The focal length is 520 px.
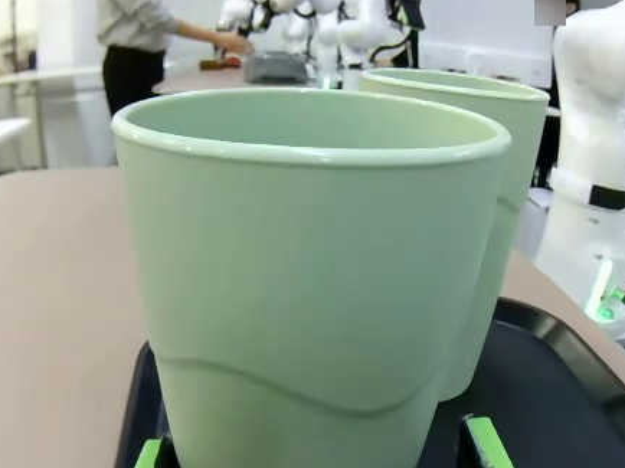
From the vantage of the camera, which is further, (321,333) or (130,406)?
(130,406)

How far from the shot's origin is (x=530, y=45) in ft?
6.180

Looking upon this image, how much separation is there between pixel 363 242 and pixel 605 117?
0.607m

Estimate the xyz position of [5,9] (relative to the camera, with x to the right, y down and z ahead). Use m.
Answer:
(-2.693, -2.039, 3.796)

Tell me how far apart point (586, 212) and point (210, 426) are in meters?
0.599

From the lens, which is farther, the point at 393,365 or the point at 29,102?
the point at 29,102

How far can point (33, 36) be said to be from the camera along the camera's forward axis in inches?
144.74

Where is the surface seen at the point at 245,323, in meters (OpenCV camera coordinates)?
(-0.011, 0.015, 0.088)

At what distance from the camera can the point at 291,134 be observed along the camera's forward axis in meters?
0.151

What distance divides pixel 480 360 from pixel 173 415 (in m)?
0.230

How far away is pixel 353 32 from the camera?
1886mm

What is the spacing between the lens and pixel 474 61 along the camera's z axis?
201.1 cm

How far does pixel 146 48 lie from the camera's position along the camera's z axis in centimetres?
198.0

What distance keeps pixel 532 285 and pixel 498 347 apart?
105mm

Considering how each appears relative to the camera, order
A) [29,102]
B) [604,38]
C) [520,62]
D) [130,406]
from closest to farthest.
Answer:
[130,406], [604,38], [520,62], [29,102]

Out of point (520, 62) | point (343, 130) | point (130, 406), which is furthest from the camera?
point (520, 62)

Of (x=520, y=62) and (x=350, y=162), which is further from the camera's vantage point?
(x=520, y=62)

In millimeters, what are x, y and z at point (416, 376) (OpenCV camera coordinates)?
(21, 29, 102)

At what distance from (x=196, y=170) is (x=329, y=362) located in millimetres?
40

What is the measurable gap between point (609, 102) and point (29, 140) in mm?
3687

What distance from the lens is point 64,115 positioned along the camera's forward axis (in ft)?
10.729

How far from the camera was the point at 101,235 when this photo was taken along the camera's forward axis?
1.483ft

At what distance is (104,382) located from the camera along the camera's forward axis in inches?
10.40
